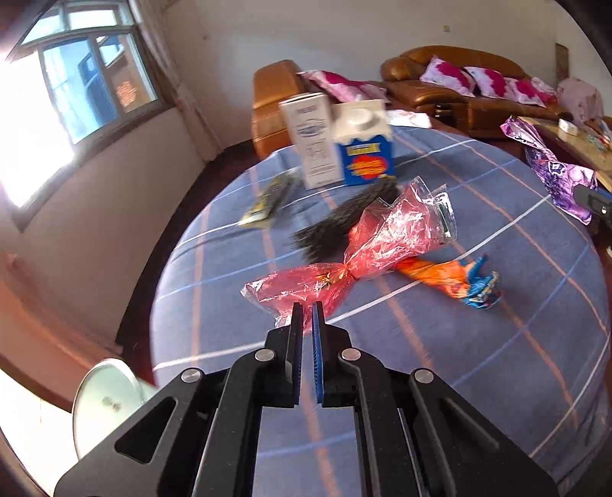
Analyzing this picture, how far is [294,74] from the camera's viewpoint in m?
1.047

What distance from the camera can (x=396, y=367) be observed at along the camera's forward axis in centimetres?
14.3

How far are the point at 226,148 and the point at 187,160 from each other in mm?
584

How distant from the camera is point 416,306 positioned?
17.2 centimetres

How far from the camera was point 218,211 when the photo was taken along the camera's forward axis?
344 millimetres

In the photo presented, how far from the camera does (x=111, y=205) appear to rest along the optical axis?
3.311ft

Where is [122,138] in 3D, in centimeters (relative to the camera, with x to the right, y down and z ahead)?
(-122.8, -75.8, 107.8)

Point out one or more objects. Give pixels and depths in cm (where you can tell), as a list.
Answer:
- purple wrapper (551, 172)
- yellow-green wrapper (268, 203): 30.5 cm
- black ridged wrapper (344, 222): 22.0 cm
- blue checked cloth (421, 363): 13.9 cm
- blue carton (365, 157): 27.9 cm
- white carton (314, 142): 28.3 cm

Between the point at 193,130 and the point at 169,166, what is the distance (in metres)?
0.595

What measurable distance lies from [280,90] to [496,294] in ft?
4.228

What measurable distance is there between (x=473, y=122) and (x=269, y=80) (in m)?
1.524

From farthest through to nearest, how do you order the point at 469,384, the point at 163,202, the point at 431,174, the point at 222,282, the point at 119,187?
the point at 163,202 → the point at 119,187 → the point at 431,174 → the point at 222,282 → the point at 469,384

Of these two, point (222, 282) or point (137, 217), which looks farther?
point (137, 217)

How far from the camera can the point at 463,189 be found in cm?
24.6

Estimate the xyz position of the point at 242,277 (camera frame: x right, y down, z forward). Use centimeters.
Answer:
(-6.7, 2.7, 24.1)

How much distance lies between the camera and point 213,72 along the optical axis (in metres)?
1.717

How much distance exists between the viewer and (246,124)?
219.2 centimetres
